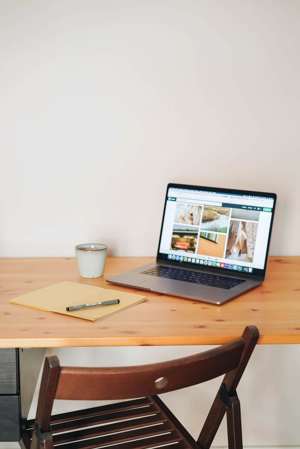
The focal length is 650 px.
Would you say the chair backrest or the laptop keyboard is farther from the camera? laptop keyboard
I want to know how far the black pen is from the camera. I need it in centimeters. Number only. 139
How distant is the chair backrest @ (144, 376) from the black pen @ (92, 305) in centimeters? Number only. 30
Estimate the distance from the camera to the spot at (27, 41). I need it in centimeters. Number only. 174
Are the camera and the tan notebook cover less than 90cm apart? No.
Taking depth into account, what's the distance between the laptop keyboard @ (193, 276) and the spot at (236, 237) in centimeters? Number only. 16
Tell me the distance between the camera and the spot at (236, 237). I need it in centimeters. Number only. 166
